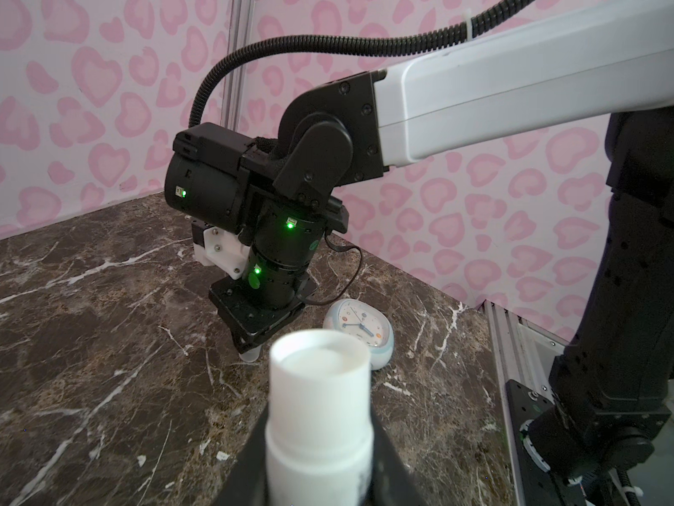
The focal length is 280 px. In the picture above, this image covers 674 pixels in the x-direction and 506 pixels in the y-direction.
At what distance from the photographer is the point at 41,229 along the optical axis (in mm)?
382

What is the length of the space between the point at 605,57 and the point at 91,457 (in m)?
0.436

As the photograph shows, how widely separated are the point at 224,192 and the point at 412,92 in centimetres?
14.2

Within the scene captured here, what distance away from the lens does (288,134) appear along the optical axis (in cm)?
17.8

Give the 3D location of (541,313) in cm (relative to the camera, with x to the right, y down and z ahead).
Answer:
(44.0, 12.1, 64.8)

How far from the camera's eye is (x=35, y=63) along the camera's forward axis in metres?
0.338

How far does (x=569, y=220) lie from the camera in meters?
0.569

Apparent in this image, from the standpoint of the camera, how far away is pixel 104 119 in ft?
1.447

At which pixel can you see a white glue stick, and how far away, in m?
(319, 394), 0.056 m

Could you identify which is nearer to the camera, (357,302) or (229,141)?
(229,141)

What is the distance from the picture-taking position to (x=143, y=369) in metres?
0.293

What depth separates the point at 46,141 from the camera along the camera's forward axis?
0.380 metres

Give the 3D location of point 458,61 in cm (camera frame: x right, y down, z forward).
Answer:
(6.7, -9.9, 16.2)

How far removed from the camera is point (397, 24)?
535mm

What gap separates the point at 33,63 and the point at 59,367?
36.3cm

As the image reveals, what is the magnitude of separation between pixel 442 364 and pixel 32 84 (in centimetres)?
68.8

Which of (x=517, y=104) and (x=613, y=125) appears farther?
(x=613, y=125)

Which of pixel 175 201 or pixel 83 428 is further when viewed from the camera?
pixel 83 428
